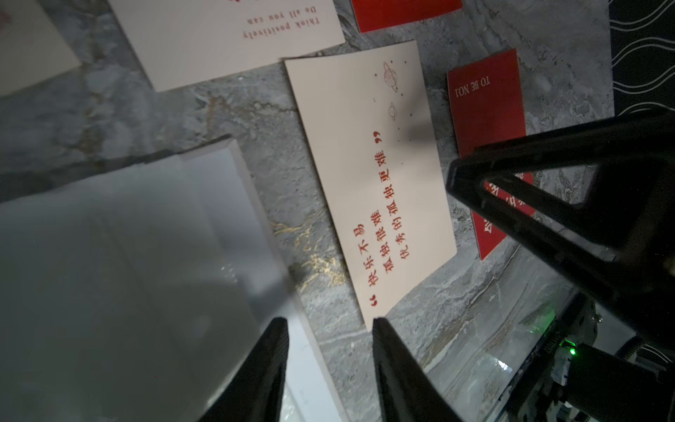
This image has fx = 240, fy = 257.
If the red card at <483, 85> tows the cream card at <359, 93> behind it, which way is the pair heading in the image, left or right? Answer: right
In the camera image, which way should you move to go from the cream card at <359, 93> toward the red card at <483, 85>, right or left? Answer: right
